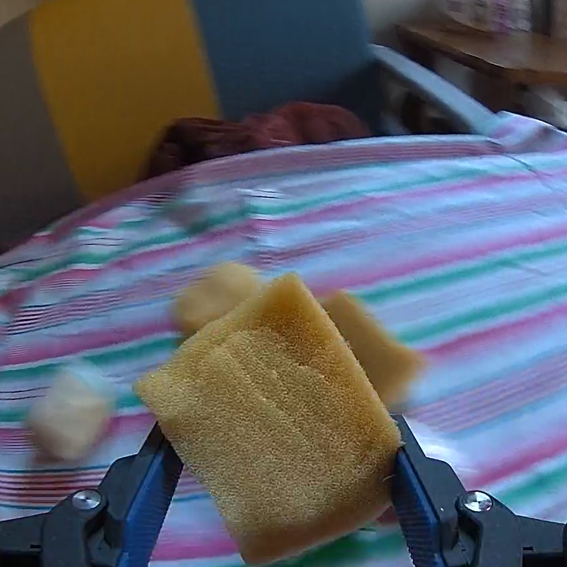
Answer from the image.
Question: Let's figure out how wide the yellow sponge is. In metres, please.
Answer: 0.050

Question: How much distance separates the camera from the yellow sponge? In metres, please.
Answer: 0.096

